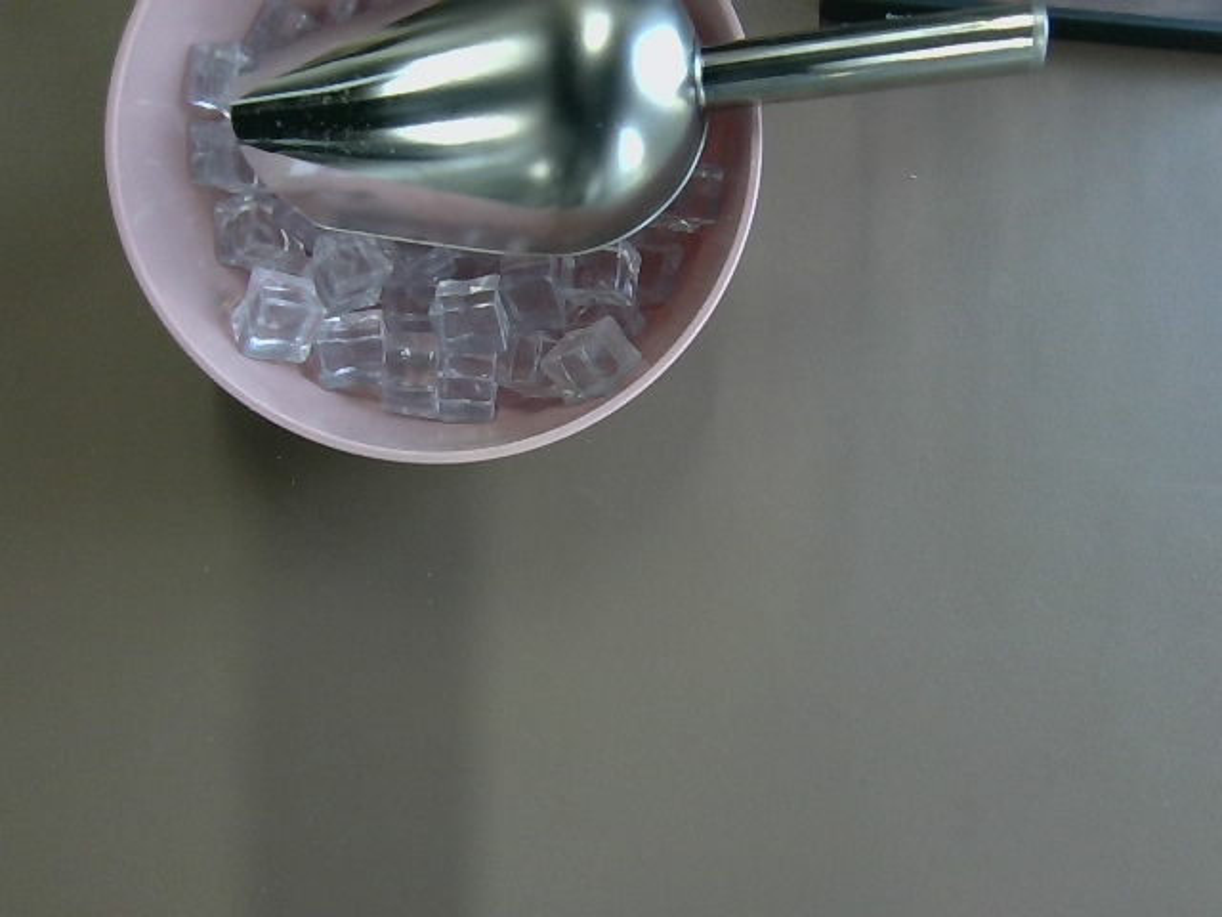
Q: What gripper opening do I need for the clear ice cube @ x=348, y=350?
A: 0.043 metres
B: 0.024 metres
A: B
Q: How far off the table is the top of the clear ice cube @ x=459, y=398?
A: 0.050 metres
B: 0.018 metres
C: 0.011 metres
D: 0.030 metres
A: A
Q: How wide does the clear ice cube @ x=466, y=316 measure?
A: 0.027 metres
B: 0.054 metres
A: A
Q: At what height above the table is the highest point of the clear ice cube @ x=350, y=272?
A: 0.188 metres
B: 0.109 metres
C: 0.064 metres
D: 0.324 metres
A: C
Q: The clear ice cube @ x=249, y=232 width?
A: 0.025 metres
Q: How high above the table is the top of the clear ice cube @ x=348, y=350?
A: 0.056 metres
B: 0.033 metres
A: A
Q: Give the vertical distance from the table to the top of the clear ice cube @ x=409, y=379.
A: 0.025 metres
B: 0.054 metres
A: B
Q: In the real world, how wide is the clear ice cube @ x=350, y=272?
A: 0.024 metres
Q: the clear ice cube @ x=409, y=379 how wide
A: 0.019 metres
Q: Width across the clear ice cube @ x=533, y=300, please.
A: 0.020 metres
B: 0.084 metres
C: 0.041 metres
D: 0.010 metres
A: A
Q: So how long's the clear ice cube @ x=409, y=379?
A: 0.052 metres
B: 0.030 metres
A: B
